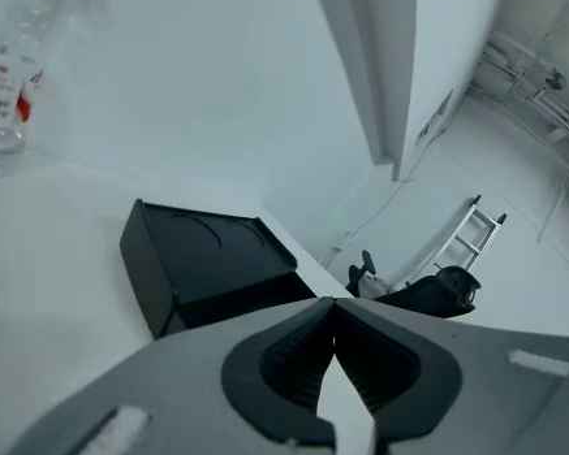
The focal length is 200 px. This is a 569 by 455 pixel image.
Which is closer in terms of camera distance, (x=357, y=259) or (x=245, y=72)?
(x=245, y=72)

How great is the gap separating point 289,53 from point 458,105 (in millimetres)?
2551

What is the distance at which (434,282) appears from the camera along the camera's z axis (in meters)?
0.789

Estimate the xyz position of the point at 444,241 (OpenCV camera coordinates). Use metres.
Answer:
(1.618, 0.183, 1.603)

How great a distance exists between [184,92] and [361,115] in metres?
0.731

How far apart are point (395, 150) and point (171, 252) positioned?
139.2 centimetres

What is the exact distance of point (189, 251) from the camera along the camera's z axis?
0.771 ft

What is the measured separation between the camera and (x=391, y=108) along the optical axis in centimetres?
72.6

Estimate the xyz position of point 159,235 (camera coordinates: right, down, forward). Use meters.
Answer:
(-0.144, 0.012, 0.219)

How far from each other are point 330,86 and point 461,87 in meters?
1.785

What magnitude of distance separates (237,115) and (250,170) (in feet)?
0.644

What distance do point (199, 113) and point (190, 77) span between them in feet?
0.254

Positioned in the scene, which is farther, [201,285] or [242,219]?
[242,219]

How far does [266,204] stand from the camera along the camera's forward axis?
2.566ft

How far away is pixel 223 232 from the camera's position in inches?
12.45

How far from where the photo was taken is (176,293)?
0.175m

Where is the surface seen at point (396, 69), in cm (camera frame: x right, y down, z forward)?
(36.1, -54.4, 47.1)

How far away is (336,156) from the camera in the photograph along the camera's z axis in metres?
0.883

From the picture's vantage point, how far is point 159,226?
23.0cm

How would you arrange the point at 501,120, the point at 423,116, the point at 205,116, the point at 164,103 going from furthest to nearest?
the point at 501,120 > the point at 423,116 > the point at 205,116 > the point at 164,103

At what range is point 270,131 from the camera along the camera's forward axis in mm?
516

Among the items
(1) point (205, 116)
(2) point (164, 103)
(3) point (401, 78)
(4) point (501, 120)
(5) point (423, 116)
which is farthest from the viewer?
(4) point (501, 120)

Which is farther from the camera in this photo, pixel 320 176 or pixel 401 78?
pixel 320 176
